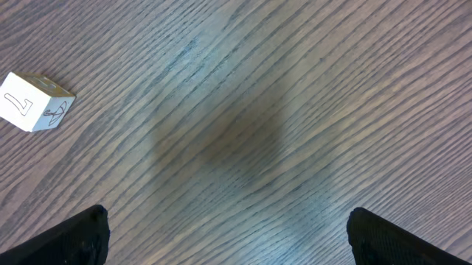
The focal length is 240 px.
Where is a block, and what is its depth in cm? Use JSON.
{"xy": [37, 101], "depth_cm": 16.0}
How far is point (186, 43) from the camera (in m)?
0.188
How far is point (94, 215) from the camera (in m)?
0.085
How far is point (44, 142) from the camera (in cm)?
19.4
